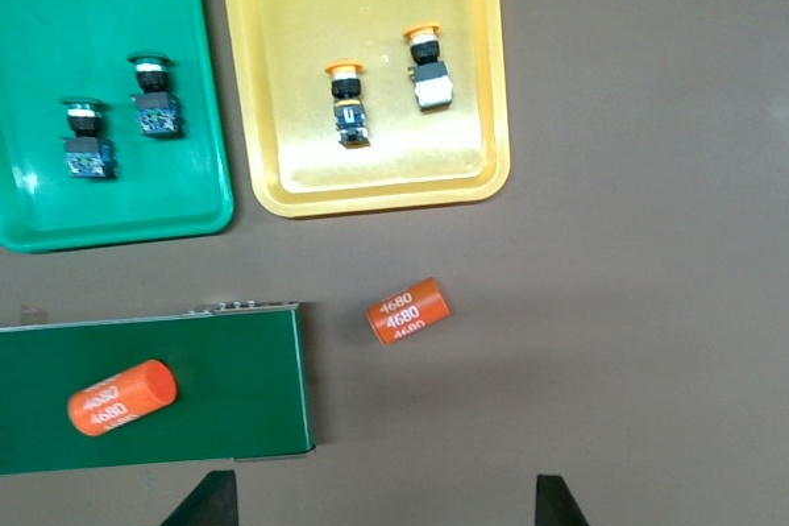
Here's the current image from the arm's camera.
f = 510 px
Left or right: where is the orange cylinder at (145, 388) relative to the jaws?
I'd say left.

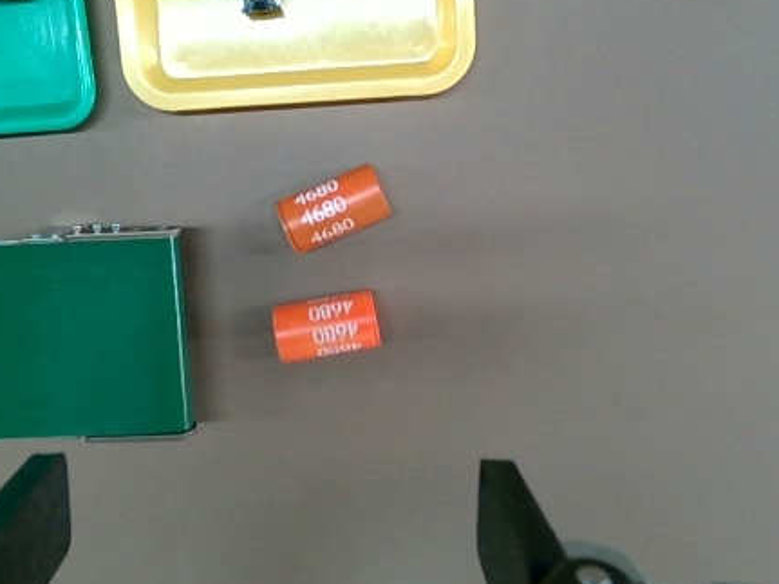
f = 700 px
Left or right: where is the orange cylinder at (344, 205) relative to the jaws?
I'd say right.

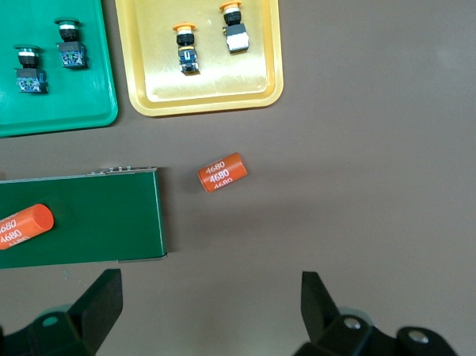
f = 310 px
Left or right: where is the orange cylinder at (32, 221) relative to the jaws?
I'd say left.

